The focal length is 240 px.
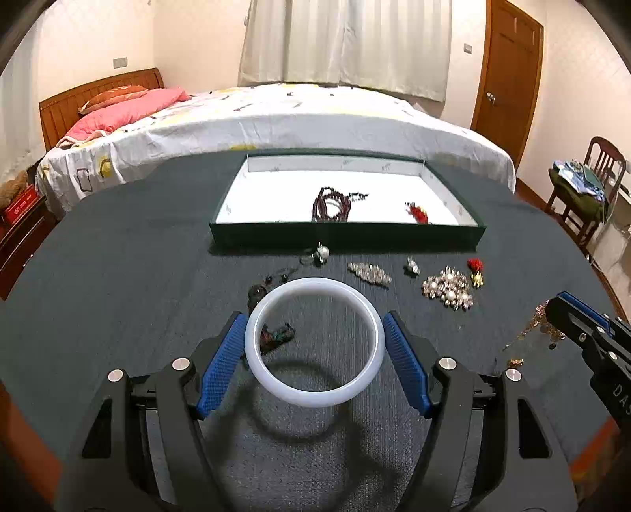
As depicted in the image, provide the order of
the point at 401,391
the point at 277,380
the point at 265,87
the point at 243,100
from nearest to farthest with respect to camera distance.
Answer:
the point at 277,380 → the point at 401,391 → the point at 243,100 → the point at 265,87

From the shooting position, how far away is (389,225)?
0.24 m

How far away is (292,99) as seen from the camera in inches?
32.11

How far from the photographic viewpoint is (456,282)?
0.721ft

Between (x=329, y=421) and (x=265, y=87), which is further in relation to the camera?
(x=265, y=87)

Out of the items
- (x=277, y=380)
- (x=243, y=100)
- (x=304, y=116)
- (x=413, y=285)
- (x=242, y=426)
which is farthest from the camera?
(x=243, y=100)

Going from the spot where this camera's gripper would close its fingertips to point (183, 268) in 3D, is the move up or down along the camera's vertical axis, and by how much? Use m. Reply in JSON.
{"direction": "up", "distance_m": 0.020}

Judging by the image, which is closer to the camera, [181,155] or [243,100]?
[181,155]

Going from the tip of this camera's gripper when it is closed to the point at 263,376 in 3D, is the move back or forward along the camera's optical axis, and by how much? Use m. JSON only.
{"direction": "back", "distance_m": 0.033}

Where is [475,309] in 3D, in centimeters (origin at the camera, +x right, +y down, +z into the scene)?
(16.2, 5.6, 20.5)

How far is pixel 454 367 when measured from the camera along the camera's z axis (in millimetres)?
70

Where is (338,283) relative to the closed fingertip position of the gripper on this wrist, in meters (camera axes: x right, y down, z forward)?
(0.013, -0.019, 0.001)

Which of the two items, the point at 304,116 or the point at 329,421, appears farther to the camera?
the point at 304,116

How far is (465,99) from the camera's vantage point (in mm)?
1544

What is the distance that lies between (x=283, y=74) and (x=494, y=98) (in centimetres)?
192.6

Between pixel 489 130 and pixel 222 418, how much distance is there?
267.8 cm

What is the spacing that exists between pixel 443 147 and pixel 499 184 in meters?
0.19

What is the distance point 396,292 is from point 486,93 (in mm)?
2441

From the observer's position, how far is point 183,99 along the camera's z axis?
4.012 feet

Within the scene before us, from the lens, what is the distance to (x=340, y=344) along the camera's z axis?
18.1 cm

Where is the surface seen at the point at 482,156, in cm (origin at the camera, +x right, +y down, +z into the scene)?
(49.7, -29.3, 55.6)

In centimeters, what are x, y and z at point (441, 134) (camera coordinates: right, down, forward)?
(34.4, -32.7, 54.0)

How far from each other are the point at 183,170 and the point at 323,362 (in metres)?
0.48

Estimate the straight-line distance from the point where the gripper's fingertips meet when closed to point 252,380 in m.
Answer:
0.08

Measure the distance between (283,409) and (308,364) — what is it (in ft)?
0.13

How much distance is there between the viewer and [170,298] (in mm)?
202

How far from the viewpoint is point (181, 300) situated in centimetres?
20.2
